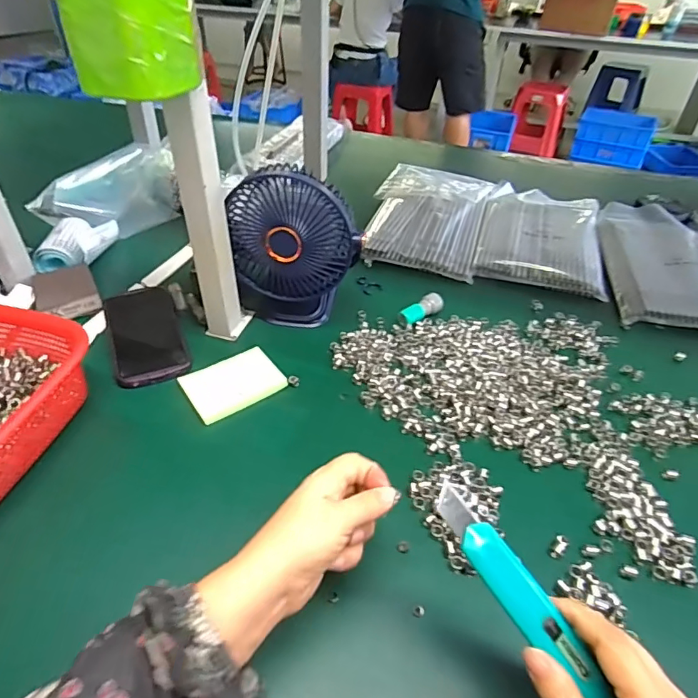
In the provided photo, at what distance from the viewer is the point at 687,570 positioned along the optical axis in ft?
1.258

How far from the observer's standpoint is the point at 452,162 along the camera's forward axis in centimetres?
115.1

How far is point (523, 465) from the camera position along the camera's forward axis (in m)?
0.462

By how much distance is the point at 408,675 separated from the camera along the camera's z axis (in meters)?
0.330

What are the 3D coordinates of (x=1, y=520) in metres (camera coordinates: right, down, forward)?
(-0.290, 0.143, 0.409)

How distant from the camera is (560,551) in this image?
39.3 cm

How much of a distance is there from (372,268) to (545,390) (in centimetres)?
31.2

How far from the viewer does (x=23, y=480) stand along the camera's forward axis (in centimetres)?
43.2

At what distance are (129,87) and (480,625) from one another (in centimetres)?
45.6

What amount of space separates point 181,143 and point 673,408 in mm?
559

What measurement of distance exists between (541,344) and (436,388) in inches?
6.49

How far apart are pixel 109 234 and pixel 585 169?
3.253 ft

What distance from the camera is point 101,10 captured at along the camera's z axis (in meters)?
0.315

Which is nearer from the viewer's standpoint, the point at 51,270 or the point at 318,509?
the point at 318,509

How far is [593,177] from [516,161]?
0.554ft

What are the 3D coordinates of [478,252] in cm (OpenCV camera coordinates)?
(19.8, -14.8, 74.8)

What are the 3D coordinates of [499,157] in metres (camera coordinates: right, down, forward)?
(0.346, -0.441, 1.127)

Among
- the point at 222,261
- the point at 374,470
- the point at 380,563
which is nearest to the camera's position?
the point at 374,470

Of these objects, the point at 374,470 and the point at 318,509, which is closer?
the point at 318,509

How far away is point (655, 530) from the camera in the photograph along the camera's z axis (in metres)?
0.411

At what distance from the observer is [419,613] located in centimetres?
35.8

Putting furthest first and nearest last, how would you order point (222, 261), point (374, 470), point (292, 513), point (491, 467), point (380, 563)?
1. point (222, 261)
2. point (491, 467)
3. point (380, 563)
4. point (374, 470)
5. point (292, 513)

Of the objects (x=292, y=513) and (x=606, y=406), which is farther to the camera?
(x=606, y=406)
